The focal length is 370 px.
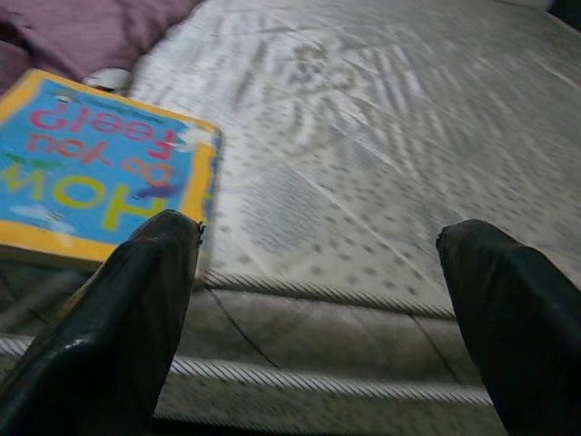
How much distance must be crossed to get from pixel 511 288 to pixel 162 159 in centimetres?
29.2

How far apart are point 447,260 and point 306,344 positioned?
7.32 inches

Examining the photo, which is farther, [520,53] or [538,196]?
[520,53]

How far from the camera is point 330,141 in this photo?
411 millimetres

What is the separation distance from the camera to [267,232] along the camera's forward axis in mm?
294

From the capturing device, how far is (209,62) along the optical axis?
49.2 cm

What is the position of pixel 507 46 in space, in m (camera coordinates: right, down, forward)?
(0.535, -0.414, 0.906)

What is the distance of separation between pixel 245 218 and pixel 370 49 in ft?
1.685

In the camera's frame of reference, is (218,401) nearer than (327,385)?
No

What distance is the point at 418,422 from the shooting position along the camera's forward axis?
32.8 centimetres

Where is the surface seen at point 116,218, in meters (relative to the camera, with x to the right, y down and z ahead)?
(-0.118, 0.002, 0.252)

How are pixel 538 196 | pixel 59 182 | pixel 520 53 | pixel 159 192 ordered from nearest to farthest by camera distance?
pixel 59 182 → pixel 159 192 → pixel 538 196 → pixel 520 53

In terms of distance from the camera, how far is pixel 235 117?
0.407 metres

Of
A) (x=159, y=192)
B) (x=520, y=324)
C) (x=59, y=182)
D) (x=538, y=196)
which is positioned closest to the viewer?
(x=520, y=324)

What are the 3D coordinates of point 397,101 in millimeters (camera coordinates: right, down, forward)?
(153, -163, 528)

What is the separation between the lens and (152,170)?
299 millimetres

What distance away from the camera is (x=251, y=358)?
0.269 m

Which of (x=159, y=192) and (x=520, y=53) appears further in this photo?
(x=520, y=53)

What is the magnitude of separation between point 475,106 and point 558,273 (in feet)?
1.935

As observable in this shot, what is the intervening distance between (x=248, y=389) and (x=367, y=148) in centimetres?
27.3

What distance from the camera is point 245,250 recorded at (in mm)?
277

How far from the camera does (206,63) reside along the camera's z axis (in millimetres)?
487

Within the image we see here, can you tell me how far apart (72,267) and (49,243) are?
0.064 ft
